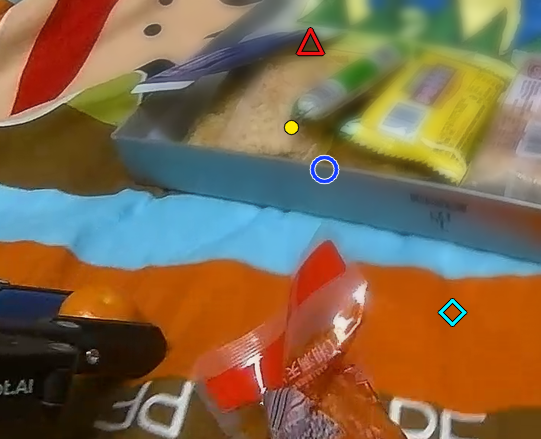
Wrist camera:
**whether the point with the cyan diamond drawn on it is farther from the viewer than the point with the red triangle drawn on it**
No.

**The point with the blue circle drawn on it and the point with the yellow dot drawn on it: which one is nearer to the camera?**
The point with the blue circle drawn on it, it seems.

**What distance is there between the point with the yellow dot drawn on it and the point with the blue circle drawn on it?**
Roughly 2.5 in.

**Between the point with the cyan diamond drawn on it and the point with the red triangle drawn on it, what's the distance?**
9.3 in

